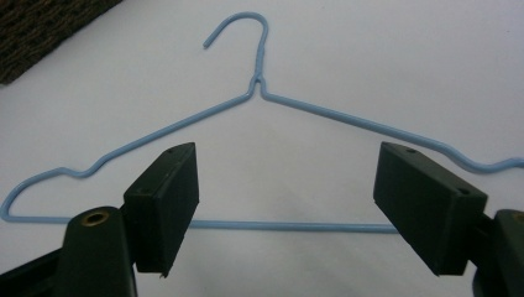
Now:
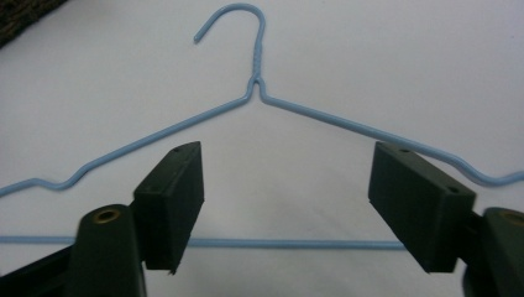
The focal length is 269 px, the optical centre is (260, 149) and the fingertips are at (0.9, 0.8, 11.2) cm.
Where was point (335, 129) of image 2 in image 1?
[331, 122]
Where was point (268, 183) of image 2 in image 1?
[266, 172]
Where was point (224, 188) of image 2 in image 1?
[224, 177]
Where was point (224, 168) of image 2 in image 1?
[225, 159]
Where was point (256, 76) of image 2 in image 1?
[257, 75]
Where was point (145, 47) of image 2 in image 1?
[160, 53]
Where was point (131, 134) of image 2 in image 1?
[145, 129]
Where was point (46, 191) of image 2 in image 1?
[70, 178]
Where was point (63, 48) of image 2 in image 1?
[91, 57]
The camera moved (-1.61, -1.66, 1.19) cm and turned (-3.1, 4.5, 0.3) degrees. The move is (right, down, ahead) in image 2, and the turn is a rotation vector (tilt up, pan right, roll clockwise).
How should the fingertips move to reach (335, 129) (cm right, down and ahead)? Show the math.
Match in image 1: (331, 122)
Lens distortion: small
Without the rotation = (331, 122) rotated by (3.1, -4.5, -0.3) degrees = (309, 107)
Parallax in x = 309 - 335 = -26 px
Pixels from centre = 309 - 260 = 49 px
Depth = (focal length * move right - pixels from centre * move ahead) / parallax = (269 * (-1.61) - 49 * 1.19) / (-26) = (-433.09 - 58.31) / (-26) = -491.4 / (-26) = 18.9 cm
Right of the camera = (x - centre x) * depth / focal length = (335 - 260) * 18.9 / 269 = 5.3 cm
Down from the camera = (y - centre y) * depth / focal length = (129 - 149) * 18.9 / 269 = -1.4 cm
Offset = (right, down, depth) - fingertips = (5.3, -1.4, 18.9) - (0.9, 0.8, 11.2) = (4.4, -2.2, 7.7) cm
Between the fingers? no
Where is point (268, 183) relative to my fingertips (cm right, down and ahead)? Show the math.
Match in image 1: (266, 172)
Lens distortion: small
Without the rotation = (266, 172) rotated by (3.1, -4.5, -0.3) degrees = (245, 157)
Parallax in y = 157 - 183 = -26 px
Pixels from centre = 157 - 149 = 8 px
Depth = (focal length * move down - pixels from centre * move ahead) / parallax = (269 * (-1.66) - 8 * 1.19) / (-26) = (-446.54 - 9.52) / (-26) = -456.06 / (-26) = 17.5 cm
Right of the camera = (x - centre x) * depth / focal length = (268 - 260) * 17.5 / 269 = 0.5 cm
Down from the camera = (y - centre y) * depth / focal length = (183 - 149) * 17.5 / 269 = 2.2 cm
Offset = (right, down, depth) - fingertips = (0.5, 2.2, 17.5) - (0.9, 0.8, 11.2) = (-0.4, 1.4, 6.3) cm
Between the fingers? no
